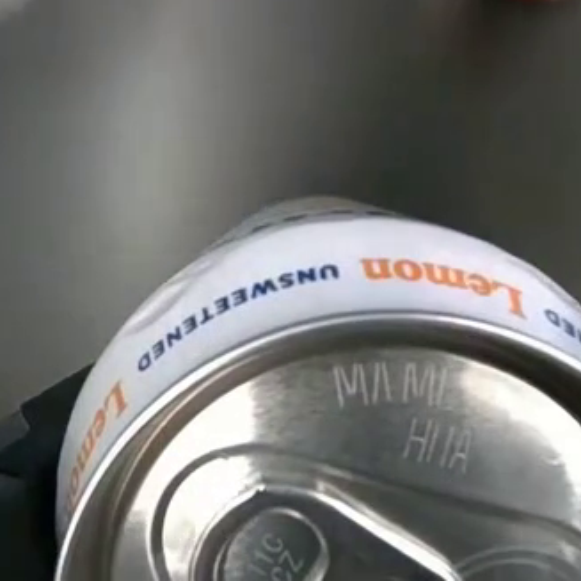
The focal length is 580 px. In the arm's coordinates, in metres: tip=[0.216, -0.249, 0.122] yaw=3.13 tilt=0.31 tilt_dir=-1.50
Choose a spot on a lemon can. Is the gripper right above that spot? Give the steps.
Lemon can: at (382, 430)
Spot straight below the gripper: (325, 367)
Offset right in the image ~ 0.001 m
Offset up in the image ~ 0.007 m, ignoring height (the point only appears below the landing spot because of the viewpoint)
Image right, in the arm's axes = (cos(yaw), sin(yaw)) = (cos(3.13), sin(3.13)) = (-1.000, 0.012)
Image up, in the arm's axes = (-sin(yaw), cos(yaw)) = (-0.012, -1.000)
Move = offset right * image right + offset up * image up = 0.001 * (-1.000, 0.012) + 0.007 * (-0.012, -1.000) = (-0.001, -0.007) m
New position = tip + move = (0.216, -0.249) + (-0.001, -0.007) = (0.215, -0.256) m
Distance to move = sqrt((-0.001)**2 + (-0.007)**2) = 0.007 m
Lined up (within 0.02 m)? 0.007 < 0.02, so yes
